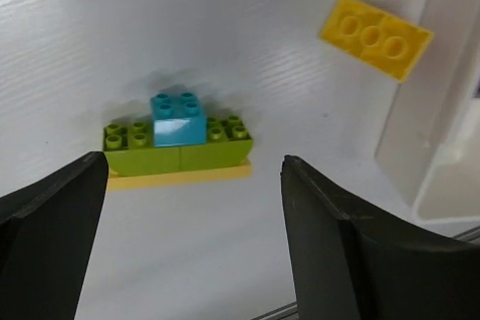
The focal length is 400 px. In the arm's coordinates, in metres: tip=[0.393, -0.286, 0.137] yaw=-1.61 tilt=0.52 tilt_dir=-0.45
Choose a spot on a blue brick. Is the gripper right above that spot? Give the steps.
Blue brick: pixel (179, 115)
Going straight down, the gripper lands at: (156, 75)
Offset right in the image ≈ 0.010 m
Offset up in the image ≈ -0.019 m
Image right, in the arm's axes = (cos(yaw), sin(yaw)) = (cos(-1.61), sin(-1.61)) = (-0.039, -0.999)
Image up, in the arm's axes = (-sin(yaw), cos(yaw)) = (0.999, -0.039)
Move = offset right * image right + offset up * image up = 0.010 * (-0.039, -0.999) + (-0.019) * (0.999, -0.039) = (-0.019, -0.009) m
Goal = tip + move = (0.393, -0.286) + (-0.019, -0.009) = (0.374, -0.295) m
Distance to move = sqrt((-0.019)^2 + (-0.009)^2) = 0.021 m
Lined up (within 0.02 m)? 0.021 >= 0.02, so no
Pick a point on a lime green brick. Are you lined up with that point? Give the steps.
Lime green brick: pixel (130, 150)
Going straight down, the gripper lands at: (156, 75)
Offset right in the image ≈ -0.020 m
Offset up in the image ≈ -0.039 m
Image right, in the arm's axes = (cos(yaw), sin(yaw)) = (cos(-1.61), sin(-1.61)) = (-0.039, -0.999)
Image up, in the arm's axes = (-sin(yaw), cos(yaw)) = (0.999, -0.039)
Move = offset right * image right + offset up * image up = -0.020 * (-0.039, -0.999) + (-0.039) * (0.999, -0.039) = (-0.038, 0.022) m
Goal = tip + move = (0.393, -0.286) + (-0.038, 0.022) = (0.355, -0.264) m
Distance to move = sqrt((-0.038)^2 + 0.022^2) = 0.044 m
Lined up (within 0.02 m)? 0.044 >= 0.02, so no
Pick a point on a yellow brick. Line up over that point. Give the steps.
Yellow brick: pixel (380, 39)
Going straight down, the gripper lands at: (156, 75)
Offset right in the image ≈ 0.130 m
Offset up in the image ≈ 0.026 m
Image right, in the arm's axes = (cos(yaw), sin(yaw)) = (cos(-1.61), sin(-1.61)) = (-0.039, -0.999)
Image up, in the arm's axes = (-sin(yaw), cos(yaw)) = (0.999, -0.039)
Move = offset right * image right + offset up * image up = 0.130 * (-0.039, -0.999) + 0.026 * (0.999, -0.039) = (0.021, -0.131) m
Goal = tip + move = (0.393, -0.286) + (0.021, -0.131) = (0.414, -0.417) m
Distance to move = sqrt(0.021^2 + (-0.131)^2) = 0.133 m
Lined up before moving (within 0.02 m)? 0.133 >= 0.02, so no
